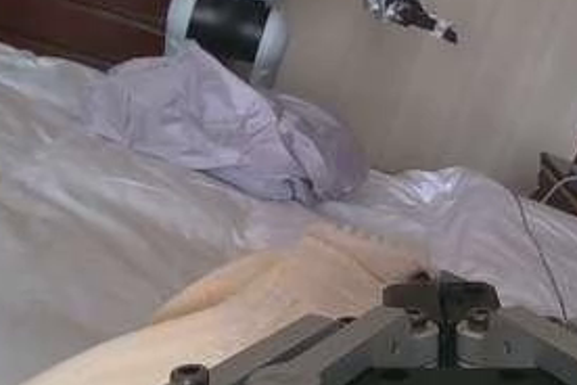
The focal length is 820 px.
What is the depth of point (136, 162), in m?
1.16
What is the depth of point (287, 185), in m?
1.25
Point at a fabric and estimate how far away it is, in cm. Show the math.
Pixel: (178, 107)
Opposite edges: (111, 73), (360, 182)
Span in the image = sqrt((360 - 111)^2 + (182 - 73)^2) = 272 px
Real span: about 43.6 cm
Distance from the camera = focal length * real span / span in the image = 820 * 43.6 / 272 = 131.4 cm
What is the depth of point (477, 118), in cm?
362.7
